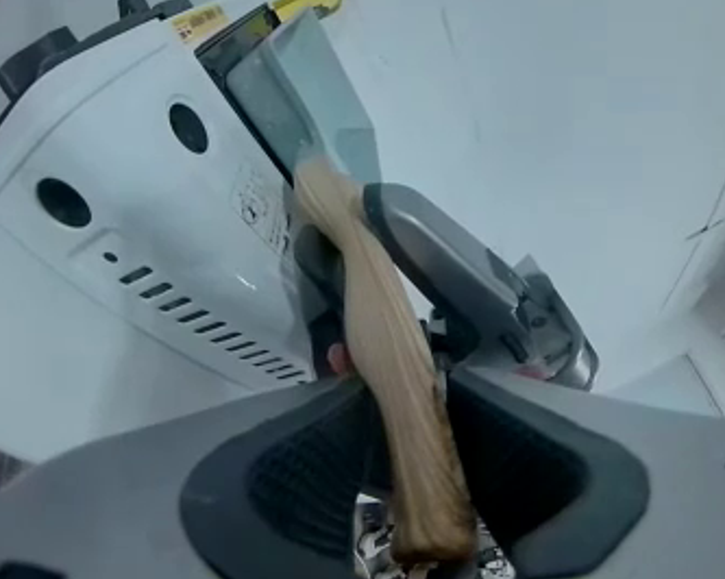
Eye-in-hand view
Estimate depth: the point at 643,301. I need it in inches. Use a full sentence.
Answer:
In this image, the depth of the point at 643,301 is roughly 63.6 inches.
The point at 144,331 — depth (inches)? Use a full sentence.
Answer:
Relative to the camera, the point at 144,331 sits at a depth of 6.5 inches.
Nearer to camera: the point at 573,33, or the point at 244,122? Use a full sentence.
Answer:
Between the point at 573,33 and the point at 244,122, the one that comes first in depth is the point at 244,122.
